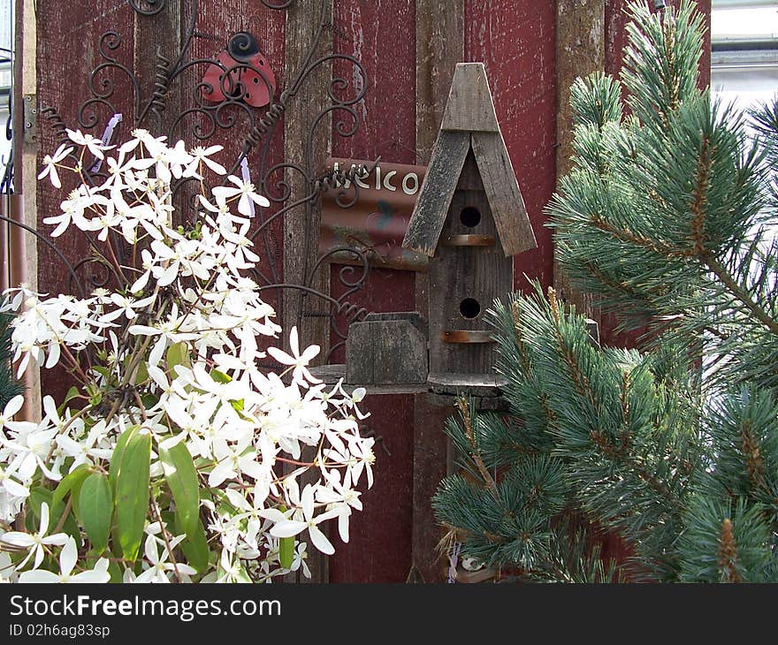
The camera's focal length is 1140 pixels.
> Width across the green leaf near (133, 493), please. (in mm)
30 millimetres
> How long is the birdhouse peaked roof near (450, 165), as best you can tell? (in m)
0.238 metres
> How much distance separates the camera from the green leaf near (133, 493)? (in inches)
42.6 inches
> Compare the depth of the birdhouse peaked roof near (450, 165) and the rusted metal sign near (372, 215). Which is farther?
The rusted metal sign
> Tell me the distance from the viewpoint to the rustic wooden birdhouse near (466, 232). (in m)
1.447 metres
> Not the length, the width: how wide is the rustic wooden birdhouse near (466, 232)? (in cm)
15.5 centimetres
